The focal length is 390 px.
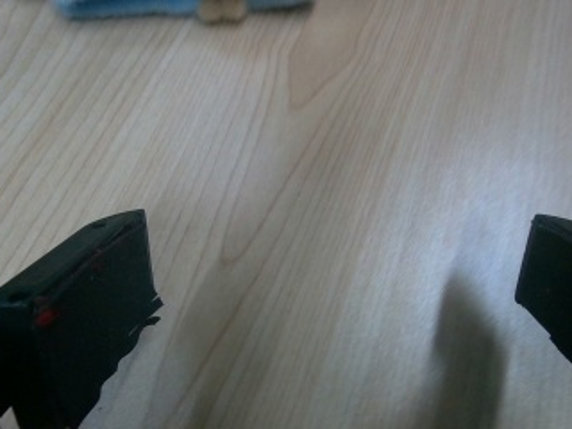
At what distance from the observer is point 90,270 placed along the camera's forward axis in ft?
0.225

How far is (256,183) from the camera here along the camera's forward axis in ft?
0.407

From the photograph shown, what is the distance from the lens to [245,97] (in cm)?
13.7

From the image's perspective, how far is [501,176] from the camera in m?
0.121

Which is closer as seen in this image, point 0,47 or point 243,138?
point 243,138

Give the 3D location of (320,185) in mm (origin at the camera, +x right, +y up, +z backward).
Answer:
(11, 9, -123)

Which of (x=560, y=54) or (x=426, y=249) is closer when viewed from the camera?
(x=426, y=249)

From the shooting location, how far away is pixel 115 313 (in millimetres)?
76

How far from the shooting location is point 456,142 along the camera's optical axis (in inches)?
4.99

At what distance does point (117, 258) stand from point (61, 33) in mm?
124

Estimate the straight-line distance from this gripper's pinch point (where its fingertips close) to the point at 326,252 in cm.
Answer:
0.4

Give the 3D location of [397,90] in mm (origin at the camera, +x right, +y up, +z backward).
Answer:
(40, 44, -136)

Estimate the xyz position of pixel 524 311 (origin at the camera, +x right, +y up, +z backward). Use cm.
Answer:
(6.7, -2.7, -10.5)

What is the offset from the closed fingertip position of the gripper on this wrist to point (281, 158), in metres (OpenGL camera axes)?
(-0.015, 0.026, -0.014)

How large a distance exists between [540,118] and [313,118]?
0.078 meters

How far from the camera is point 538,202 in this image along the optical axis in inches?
4.61

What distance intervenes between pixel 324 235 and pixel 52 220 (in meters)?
0.084

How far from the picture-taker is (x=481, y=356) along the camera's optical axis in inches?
3.98

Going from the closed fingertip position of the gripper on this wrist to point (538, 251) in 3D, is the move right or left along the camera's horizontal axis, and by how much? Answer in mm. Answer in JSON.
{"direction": "right", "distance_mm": 40}

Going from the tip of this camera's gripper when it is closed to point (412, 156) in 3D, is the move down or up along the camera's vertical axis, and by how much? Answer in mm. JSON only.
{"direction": "up", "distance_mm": 27}

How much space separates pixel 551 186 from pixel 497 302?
0.043 meters

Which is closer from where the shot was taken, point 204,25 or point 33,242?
point 33,242

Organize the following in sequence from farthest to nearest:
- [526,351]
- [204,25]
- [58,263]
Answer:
1. [204,25]
2. [526,351]
3. [58,263]

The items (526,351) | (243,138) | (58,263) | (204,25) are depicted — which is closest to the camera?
(58,263)

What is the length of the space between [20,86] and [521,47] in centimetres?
18.6

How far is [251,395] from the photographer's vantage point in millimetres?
100
